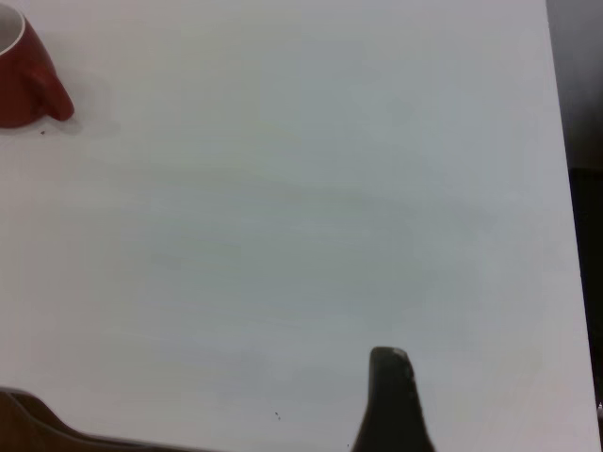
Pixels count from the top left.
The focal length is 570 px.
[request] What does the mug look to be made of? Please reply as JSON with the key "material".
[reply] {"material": "ceramic"}
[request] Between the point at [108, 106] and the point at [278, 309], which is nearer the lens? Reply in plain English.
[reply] In this photo, of the point at [278, 309] and the point at [108, 106], the one closer to the camera is the point at [278, 309].
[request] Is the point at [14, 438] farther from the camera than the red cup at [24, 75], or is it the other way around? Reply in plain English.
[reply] Seen from the camera, of the point at [14, 438] and the red cup at [24, 75] the further one is the red cup at [24, 75].
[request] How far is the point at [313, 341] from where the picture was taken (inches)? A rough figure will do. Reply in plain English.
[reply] The point at [313, 341] sits 19 in from the camera.
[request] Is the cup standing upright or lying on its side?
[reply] Standing upright
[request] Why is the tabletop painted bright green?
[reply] The tabletop isn't bright green; it's a pale, whitish colour.
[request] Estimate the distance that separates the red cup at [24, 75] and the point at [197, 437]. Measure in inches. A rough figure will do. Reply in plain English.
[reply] Measured point to point, the red cup at [24, 75] and the point at [197, 437] are 13 in apart.
